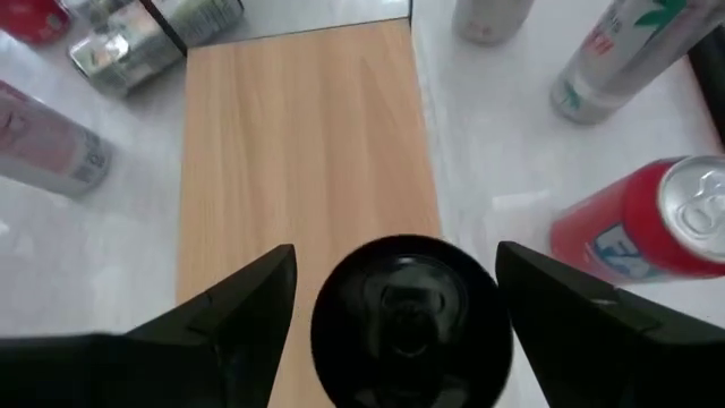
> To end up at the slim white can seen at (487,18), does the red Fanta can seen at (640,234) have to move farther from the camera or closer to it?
farther
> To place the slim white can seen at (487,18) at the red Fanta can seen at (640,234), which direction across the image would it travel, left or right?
right
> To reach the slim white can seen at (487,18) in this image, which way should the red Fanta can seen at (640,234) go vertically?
up
